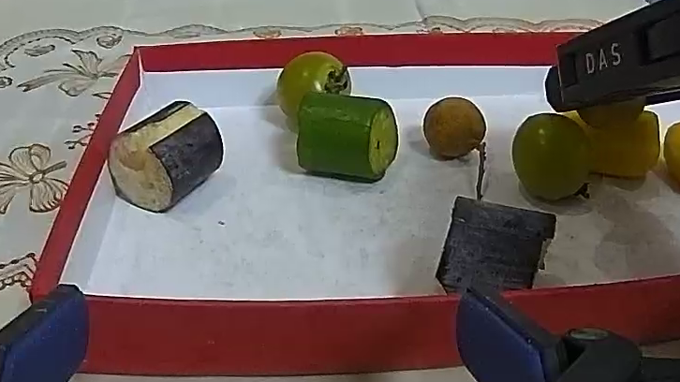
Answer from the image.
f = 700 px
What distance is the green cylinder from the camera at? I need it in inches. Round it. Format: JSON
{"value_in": 11}
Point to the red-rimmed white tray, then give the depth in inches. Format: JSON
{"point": [262, 333], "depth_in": 7}
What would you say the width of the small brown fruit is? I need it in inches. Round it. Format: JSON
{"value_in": 1}
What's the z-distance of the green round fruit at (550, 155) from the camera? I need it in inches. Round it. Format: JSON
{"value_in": 10}
